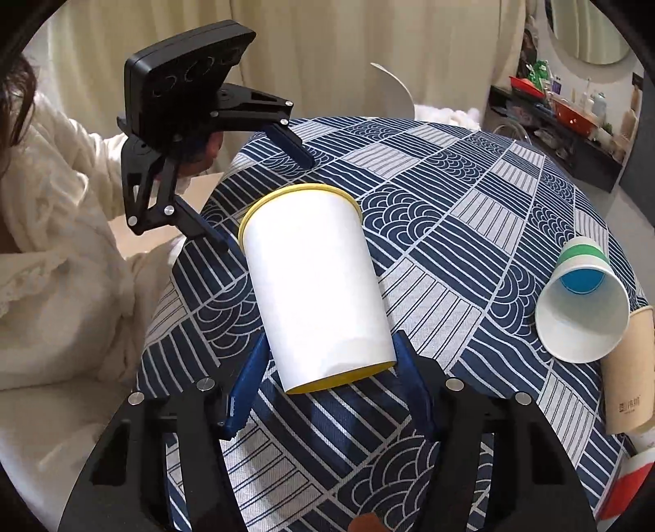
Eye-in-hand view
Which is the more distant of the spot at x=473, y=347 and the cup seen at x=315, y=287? The spot at x=473, y=347
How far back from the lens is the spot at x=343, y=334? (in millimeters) Roughly 94 millimeters
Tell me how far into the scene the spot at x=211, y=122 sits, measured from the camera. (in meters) Roughly 0.167 meters
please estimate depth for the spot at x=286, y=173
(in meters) Roughly 0.271 meters
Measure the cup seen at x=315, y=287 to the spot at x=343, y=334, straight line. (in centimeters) Roughly 2.2 centimeters
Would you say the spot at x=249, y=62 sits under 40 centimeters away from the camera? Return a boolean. False
